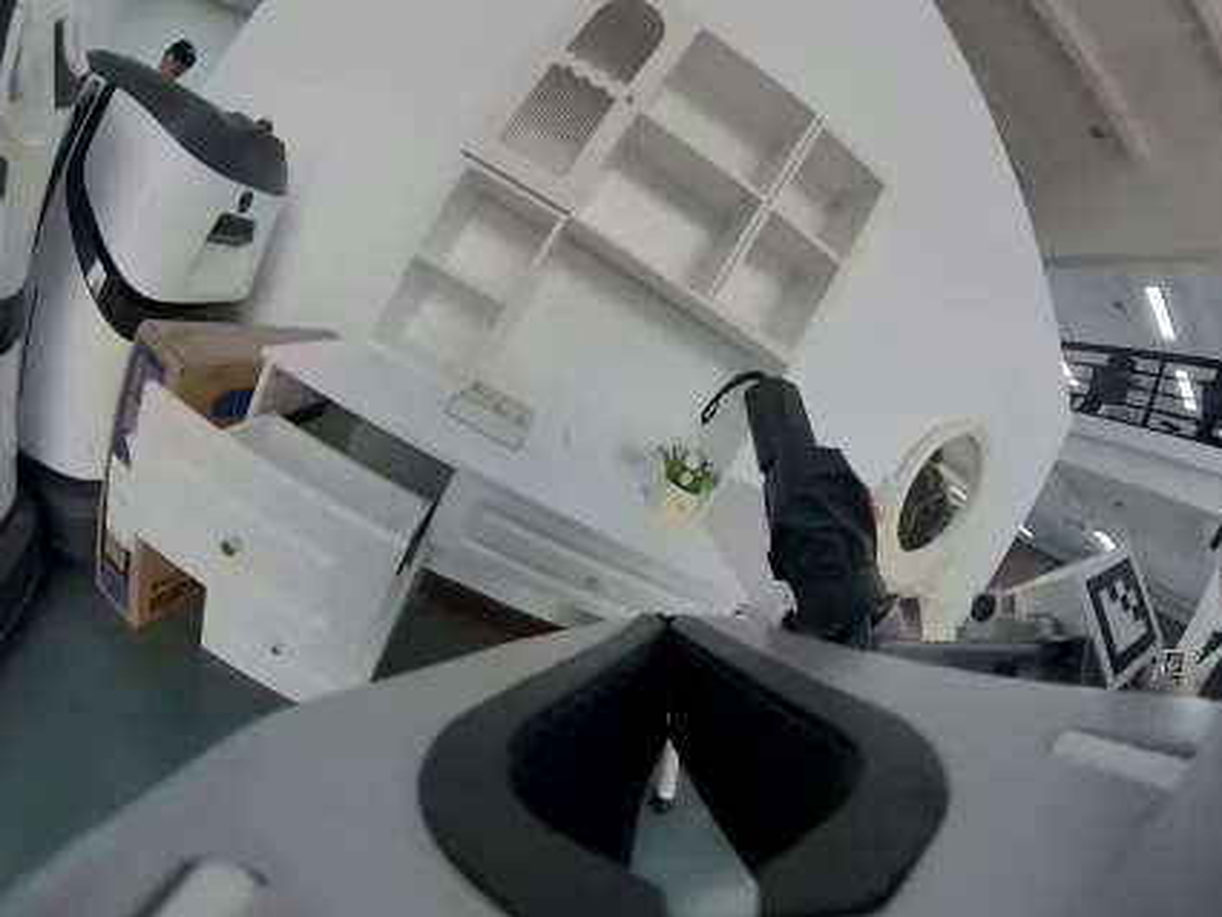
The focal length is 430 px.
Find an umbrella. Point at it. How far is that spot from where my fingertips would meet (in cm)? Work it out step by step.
Where the fingertips would meet: at (698, 607), depth ≈ 11.0 cm
Umbrella: at (815, 515), depth ≈ 20.7 cm
Forward = object depth - fingertip depth = 20.7 - 11.0 = 9.7 cm
Right of the fingertips ≈ 6.5 cm
Down from the fingertips ≈ 0.0 cm
Straight-line distance = sqrt(forward^2 + right^2 + down^2) = sqrt(9.7^2 + 6.5^2 + 0.0^2) = 11.7 cm
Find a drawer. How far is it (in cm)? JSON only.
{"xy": [283, 515], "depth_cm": 39.8}
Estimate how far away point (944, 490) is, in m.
1.815
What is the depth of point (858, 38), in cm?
130.2
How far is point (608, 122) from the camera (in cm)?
95.5
